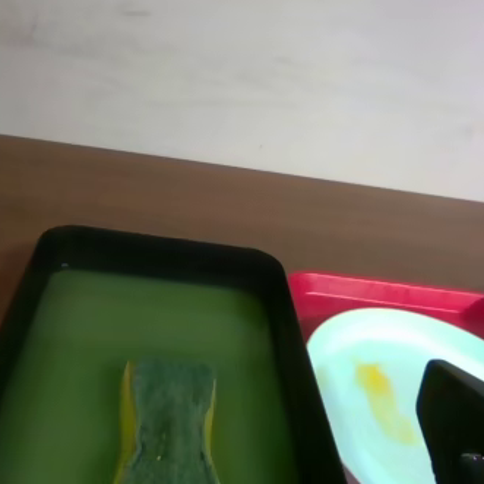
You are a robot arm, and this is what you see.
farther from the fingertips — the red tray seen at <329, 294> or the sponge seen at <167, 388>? red tray
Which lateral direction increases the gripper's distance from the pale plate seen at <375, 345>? left
